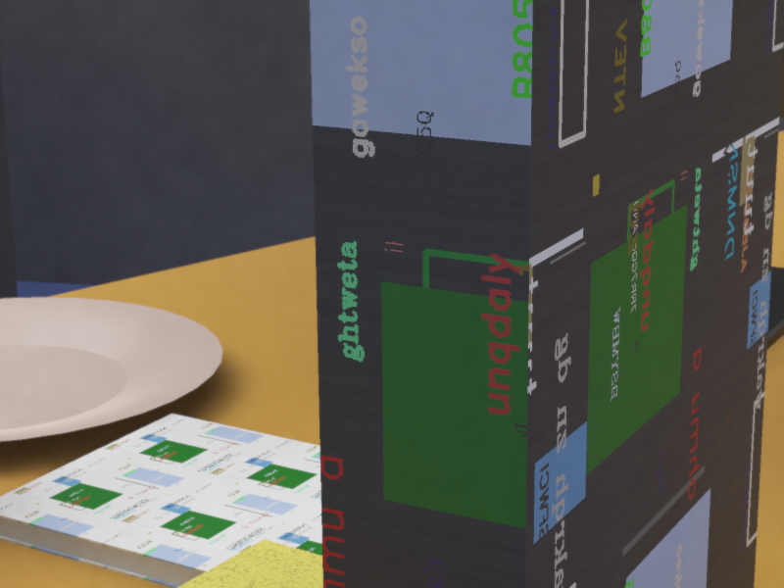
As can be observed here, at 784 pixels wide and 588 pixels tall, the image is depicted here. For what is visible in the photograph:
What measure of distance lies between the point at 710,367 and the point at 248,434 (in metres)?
0.330

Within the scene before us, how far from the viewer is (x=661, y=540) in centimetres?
53.6

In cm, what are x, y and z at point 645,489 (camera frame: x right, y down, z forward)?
(7.6, 5.9, 51.6)

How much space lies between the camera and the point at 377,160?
43.0 centimetres

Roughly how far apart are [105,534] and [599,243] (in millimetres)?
341

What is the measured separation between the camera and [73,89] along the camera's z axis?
3.395m

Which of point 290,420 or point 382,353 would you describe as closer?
point 382,353

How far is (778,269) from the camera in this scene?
1120 mm

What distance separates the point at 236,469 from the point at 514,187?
0.407 meters

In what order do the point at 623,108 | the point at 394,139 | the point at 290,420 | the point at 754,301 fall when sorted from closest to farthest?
the point at 394,139, the point at 623,108, the point at 754,301, the point at 290,420

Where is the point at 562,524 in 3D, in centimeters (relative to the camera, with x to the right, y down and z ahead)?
(4.5, 6.1, 45.8)

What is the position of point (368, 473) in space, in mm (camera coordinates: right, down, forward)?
(-6, 48, 455)

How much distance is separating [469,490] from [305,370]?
0.527 metres

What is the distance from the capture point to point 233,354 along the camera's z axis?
994 mm

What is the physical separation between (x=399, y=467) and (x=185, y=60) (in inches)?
116.11

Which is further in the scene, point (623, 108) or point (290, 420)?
point (290, 420)

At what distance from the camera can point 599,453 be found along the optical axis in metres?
0.477

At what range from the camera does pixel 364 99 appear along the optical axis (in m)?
0.427

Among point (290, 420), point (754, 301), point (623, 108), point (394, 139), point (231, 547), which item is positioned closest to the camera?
point (394, 139)

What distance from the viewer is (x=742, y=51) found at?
54.6cm

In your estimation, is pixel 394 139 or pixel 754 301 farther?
pixel 754 301

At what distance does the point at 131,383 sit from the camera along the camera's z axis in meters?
0.931

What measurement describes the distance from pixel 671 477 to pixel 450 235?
0.152 meters
